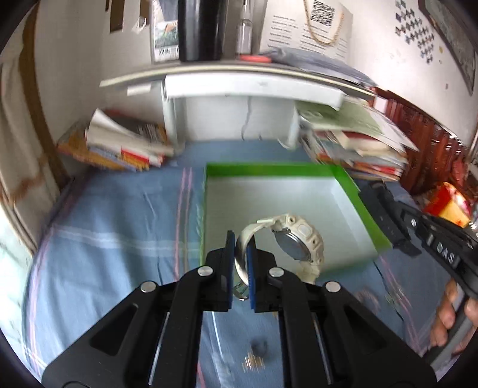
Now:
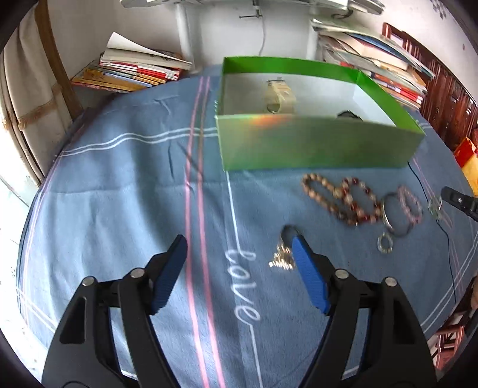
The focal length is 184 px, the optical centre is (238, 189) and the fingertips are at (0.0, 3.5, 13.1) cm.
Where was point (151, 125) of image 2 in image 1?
[137, 226]
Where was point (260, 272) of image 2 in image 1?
[238, 370]
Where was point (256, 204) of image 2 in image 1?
[233, 322]
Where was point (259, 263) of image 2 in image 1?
[236, 364]
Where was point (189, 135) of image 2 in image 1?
[175, 254]
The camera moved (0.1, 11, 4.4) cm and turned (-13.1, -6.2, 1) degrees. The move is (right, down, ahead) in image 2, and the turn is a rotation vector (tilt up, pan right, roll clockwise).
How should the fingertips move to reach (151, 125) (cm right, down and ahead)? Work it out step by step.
Match in image 1: (137, 226)
Lens distortion: too large to triangulate
Estimated depth ≈ 27.1 cm
Right of the camera ≈ -14.7 cm
Down from the camera ≈ -10.8 cm
Offset = (right, down, depth) - fingertips = (-14.7, -10.8, 27.1) - (0.0, 3.5, 13.1) = (-14.7, -14.3, 14.0) cm
Between the fingers? no
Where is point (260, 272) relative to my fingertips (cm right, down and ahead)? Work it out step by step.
Match in image 1: (238, 370)
Lens distortion: too large to triangulate
Estimated depth ≈ 14.4 cm
Right of the camera ≈ 1.9 cm
Down from the camera ≈ 7.0 cm
Offset = (right, down, depth) - fingertips = (1.9, 7.0, 14.4) - (0.0, 3.5, 13.1) = (1.9, 3.5, 1.3) cm
Between the fingers? no
